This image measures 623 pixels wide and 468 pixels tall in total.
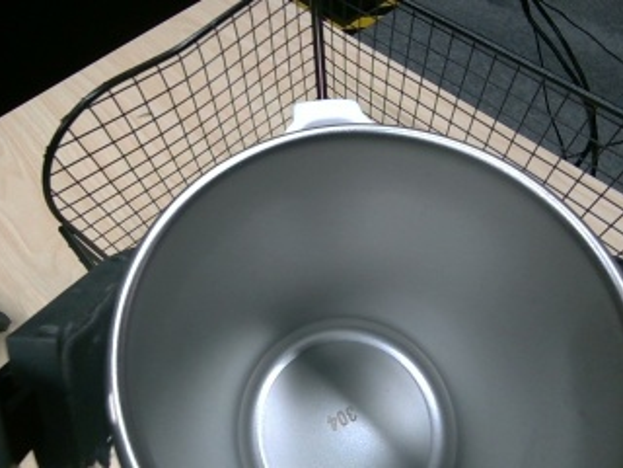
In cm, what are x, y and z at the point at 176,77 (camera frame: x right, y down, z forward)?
(-14.1, -16.4, 44.2)

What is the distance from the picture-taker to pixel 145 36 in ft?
1.571

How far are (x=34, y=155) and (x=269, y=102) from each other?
0.230m

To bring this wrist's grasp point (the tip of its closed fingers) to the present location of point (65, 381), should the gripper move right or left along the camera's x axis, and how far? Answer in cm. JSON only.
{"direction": "left", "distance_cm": 4.5}

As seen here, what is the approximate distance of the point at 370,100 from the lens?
404 mm

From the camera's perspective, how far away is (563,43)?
1313 millimetres

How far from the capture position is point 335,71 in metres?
0.426

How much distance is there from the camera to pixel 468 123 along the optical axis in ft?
1.264

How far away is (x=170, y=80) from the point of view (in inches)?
17.30

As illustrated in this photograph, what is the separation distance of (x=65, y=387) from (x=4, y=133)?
1.516 ft

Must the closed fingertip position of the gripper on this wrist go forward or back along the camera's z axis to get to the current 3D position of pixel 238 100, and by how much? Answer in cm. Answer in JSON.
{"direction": "forward", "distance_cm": 30.5}

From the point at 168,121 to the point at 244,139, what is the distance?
8.1cm

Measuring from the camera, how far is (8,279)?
0.338 metres

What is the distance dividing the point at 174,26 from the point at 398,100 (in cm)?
27.8

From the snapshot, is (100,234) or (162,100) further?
(162,100)

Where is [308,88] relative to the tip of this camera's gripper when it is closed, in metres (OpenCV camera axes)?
(-0.013, -0.149, 0.303)

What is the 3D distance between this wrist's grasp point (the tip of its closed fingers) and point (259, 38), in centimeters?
42.2

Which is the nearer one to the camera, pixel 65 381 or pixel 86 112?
pixel 65 381

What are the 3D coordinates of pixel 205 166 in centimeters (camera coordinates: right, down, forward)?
(-9.4, -6.0, 37.9)

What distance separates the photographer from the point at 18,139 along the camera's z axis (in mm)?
412

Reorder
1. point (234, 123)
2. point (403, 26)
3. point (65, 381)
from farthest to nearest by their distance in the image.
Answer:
point (403, 26) → point (234, 123) → point (65, 381)

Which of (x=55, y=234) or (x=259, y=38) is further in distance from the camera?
(x=259, y=38)

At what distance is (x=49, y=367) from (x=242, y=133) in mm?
356

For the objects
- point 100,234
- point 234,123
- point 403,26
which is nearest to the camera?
point 100,234

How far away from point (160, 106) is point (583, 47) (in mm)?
1440

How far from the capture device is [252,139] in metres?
0.392

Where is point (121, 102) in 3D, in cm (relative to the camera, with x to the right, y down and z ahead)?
(-19.0, -13.2, 42.7)
